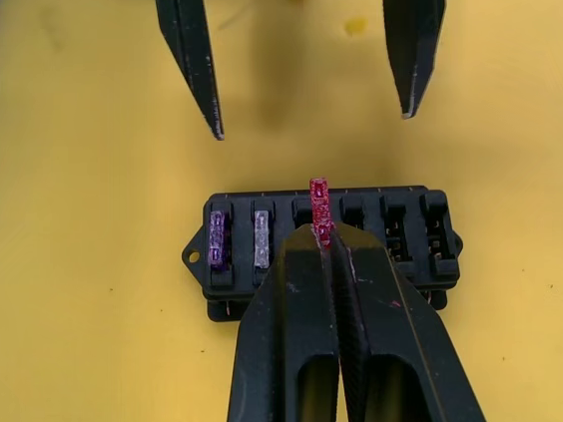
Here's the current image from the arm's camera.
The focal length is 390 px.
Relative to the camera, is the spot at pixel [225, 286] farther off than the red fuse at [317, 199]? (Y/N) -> Y
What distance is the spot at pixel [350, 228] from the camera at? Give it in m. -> 0.094 meters
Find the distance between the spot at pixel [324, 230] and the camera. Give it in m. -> 0.094 meters
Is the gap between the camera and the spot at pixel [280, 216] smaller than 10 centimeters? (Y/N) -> N
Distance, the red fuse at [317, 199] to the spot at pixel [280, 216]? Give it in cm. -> 3.7 centimeters
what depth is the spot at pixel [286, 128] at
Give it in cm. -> 18.0 centimeters
